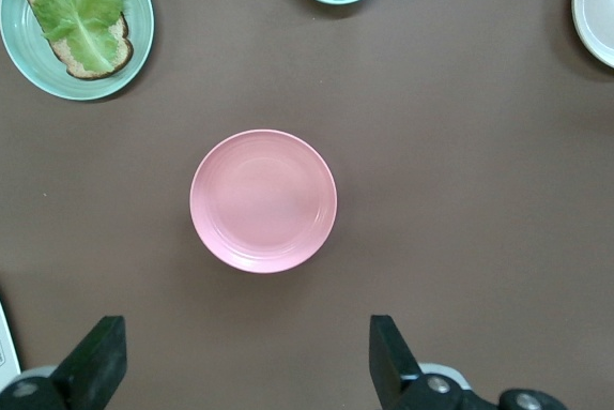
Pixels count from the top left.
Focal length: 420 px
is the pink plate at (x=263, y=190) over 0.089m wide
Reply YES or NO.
YES
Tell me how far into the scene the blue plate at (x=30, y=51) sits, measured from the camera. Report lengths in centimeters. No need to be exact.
54cm
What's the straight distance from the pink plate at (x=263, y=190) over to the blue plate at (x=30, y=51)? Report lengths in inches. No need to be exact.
14in
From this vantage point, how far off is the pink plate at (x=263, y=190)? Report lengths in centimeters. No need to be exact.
58cm
